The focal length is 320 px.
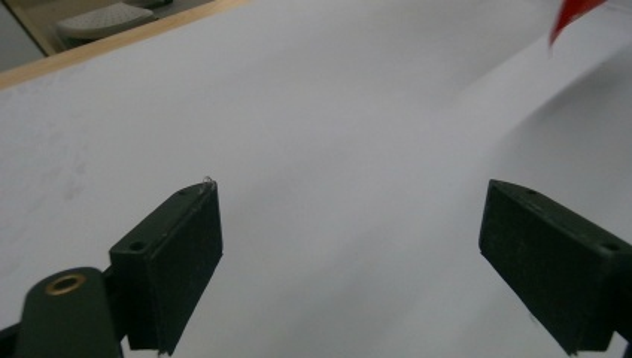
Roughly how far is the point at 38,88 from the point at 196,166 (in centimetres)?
20.9

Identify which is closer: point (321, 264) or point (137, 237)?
point (137, 237)

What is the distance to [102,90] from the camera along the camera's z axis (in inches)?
11.62

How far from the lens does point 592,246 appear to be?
64 millimetres

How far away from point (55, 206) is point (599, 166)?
35.5cm

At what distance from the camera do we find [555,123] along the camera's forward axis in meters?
0.23

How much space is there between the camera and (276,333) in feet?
0.51

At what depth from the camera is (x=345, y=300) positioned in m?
0.16

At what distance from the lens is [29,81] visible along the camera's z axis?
0.31 meters

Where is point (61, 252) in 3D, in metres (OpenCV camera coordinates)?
(-0.152, 0.044, 0.191)

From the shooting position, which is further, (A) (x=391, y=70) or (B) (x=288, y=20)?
(B) (x=288, y=20)

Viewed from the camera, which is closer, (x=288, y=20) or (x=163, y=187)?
(x=163, y=187)

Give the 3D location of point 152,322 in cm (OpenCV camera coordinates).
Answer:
(-3.4, 3.0, 6.7)

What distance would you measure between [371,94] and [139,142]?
187mm

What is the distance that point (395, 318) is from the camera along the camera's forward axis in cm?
15.6

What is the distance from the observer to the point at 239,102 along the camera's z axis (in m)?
0.27

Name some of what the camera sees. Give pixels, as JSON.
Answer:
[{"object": "packet", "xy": [571, 18]}]

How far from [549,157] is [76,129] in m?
0.35
